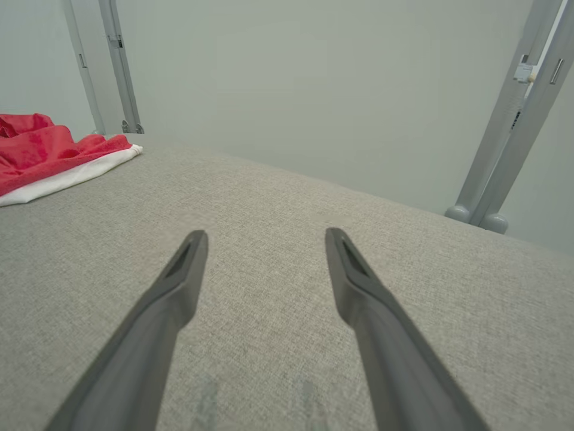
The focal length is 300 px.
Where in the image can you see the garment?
[22, 161]

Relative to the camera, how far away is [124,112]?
0.964 m

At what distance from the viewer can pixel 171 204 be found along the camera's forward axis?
28.7cm

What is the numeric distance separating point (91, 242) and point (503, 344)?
30.1 cm

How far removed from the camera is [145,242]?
236 mm

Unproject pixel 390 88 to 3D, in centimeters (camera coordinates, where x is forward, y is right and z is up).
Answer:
(56.4, 19.2, 23.6)

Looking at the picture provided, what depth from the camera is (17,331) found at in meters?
0.162

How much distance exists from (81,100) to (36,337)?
35.81 inches

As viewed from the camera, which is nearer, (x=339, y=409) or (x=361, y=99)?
(x=339, y=409)

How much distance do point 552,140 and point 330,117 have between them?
371mm

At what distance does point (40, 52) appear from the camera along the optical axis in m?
0.684

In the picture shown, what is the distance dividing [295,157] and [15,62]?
74.0 centimetres

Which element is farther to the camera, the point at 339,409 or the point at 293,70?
the point at 293,70

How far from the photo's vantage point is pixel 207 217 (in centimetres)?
27.2

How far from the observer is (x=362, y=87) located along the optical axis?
0.586 m

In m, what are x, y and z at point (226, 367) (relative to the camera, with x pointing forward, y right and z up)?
(0.154, -0.032, -0.081)

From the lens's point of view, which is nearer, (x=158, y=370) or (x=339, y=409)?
(x=158, y=370)

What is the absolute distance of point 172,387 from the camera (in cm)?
14.4
